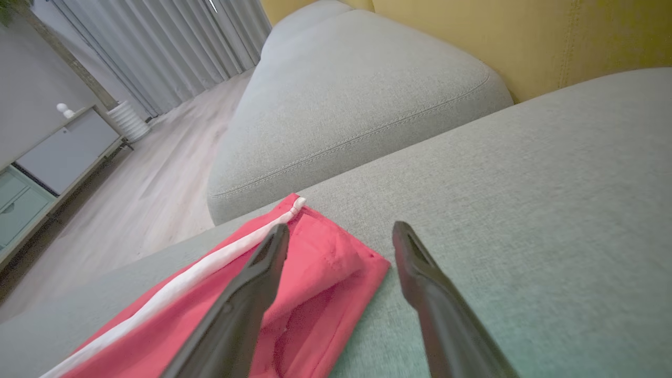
Prompt: How far from the camera would you say pixel (60, 232) is (cm)? No need to be exact. Digits only.
Response: 168

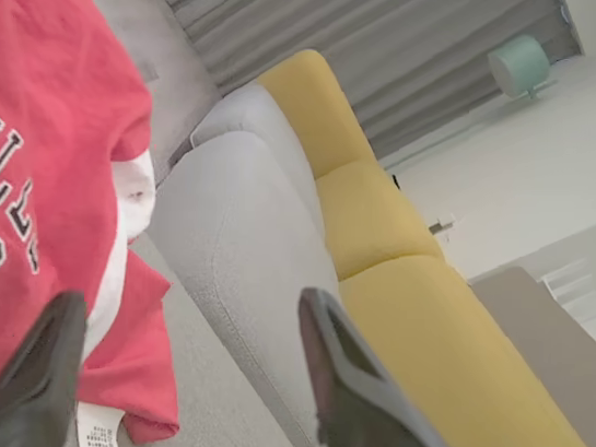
Prompt: How far from the camera would you say pixel (538, 307) is (cm)? No need to be exact. Digits only.
Response: 177

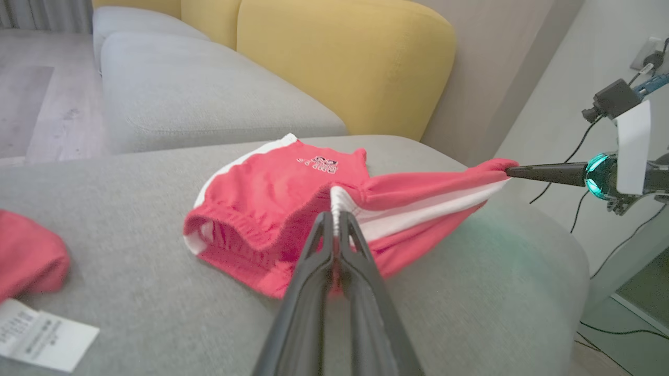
Prompt: How far from the camera would you say pixel (459, 83) is (cm)? No need to be exact. Digits only.
Response: 84

